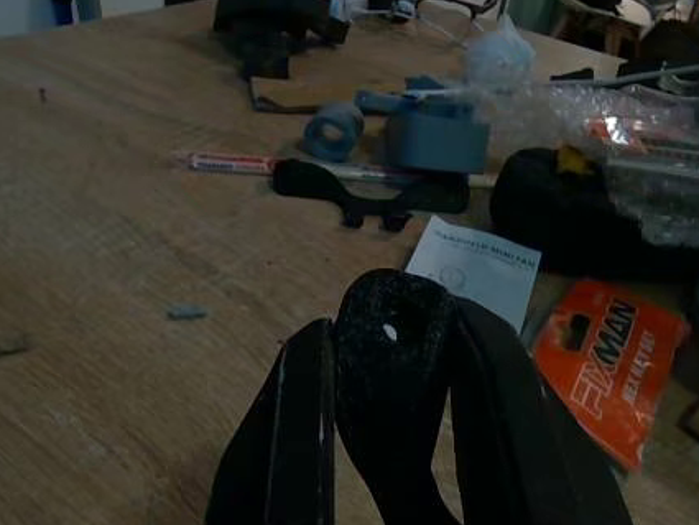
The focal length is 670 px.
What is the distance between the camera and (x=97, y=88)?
0.406 m

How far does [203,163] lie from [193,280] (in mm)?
96

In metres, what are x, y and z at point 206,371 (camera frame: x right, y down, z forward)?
(-0.047, 0.035, 0.221)

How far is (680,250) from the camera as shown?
274mm

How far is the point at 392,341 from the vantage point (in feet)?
0.325

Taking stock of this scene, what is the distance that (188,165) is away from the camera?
0.339 meters

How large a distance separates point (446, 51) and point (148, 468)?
50.5 centimetres

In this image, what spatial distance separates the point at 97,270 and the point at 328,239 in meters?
0.098

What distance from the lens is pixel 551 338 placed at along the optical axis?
248 millimetres

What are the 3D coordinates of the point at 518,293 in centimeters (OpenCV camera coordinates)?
(6.7, 1.2, 26.8)

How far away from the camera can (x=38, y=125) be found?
0.352 m

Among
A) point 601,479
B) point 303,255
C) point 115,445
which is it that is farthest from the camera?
point 303,255

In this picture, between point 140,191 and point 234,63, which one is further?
point 234,63

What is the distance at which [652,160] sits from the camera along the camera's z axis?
27.5 cm

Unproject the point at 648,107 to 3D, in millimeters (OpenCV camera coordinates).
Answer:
(146, -76, 327)

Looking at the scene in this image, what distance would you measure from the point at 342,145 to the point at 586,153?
12.6 cm

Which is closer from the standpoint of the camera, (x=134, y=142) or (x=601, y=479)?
(x=601, y=479)

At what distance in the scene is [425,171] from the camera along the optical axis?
344mm

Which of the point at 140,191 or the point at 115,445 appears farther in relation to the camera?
the point at 140,191

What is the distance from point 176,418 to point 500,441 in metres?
0.148

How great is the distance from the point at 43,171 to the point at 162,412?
0.164 m

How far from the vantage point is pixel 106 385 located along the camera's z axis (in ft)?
0.688

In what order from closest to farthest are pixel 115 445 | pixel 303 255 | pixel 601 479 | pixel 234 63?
pixel 601 479
pixel 115 445
pixel 303 255
pixel 234 63
